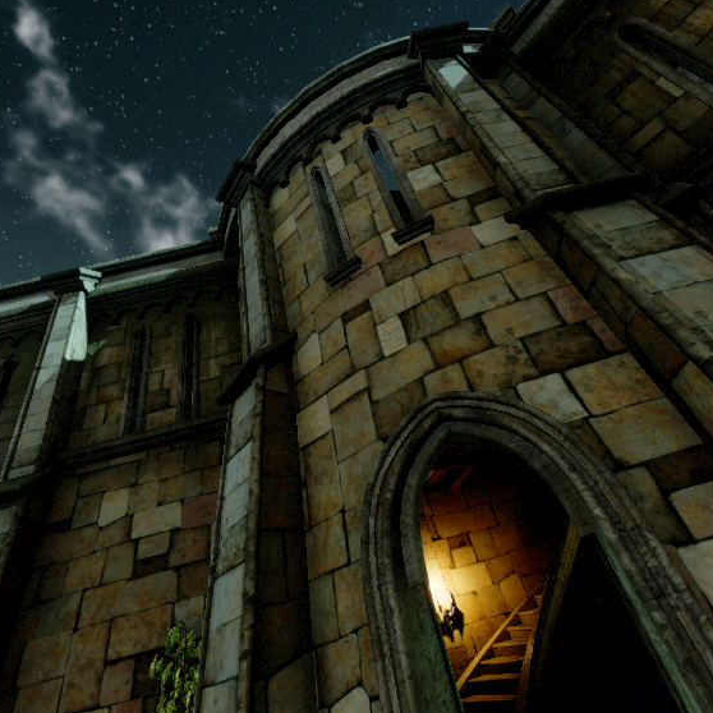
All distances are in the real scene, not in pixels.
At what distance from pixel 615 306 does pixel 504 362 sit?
3.24ft

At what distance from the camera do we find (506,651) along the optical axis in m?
8.90

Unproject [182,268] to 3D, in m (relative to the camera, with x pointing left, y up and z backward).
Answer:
(3.84, 1.95, -8.98)

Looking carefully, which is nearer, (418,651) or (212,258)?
(418,651)

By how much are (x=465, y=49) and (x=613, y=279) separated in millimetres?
5742

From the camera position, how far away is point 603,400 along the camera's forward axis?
318 centimetres

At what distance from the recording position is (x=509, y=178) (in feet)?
14.8

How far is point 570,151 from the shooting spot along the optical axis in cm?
531

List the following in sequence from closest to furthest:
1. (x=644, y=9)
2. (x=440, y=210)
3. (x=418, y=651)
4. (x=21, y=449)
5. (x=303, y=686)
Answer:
(x=418, y=651)
(x=303, y=686)
(x=440, y=210)
(x=644, y=9)
(x=21, y=449)

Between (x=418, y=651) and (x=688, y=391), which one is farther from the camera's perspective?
(x=418, y=651)

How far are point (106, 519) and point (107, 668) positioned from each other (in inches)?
73.6

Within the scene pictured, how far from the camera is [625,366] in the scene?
10.8 feet

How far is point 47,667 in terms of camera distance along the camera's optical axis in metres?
5.04

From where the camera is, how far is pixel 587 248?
337 centimetres

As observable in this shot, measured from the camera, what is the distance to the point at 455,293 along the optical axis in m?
4.21

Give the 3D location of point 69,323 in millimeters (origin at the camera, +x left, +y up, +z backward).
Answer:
(5576, 653, -7972)

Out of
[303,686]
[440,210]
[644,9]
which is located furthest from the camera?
[644,9]

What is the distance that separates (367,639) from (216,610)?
1.46 metres

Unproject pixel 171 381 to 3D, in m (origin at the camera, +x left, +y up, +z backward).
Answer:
(3.36, -0.44, -7.49)

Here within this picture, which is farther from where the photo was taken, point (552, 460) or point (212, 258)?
point (212, 258)

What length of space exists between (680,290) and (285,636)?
4062 millimetres

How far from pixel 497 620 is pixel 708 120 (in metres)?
10.7

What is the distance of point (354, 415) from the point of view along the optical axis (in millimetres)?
4161
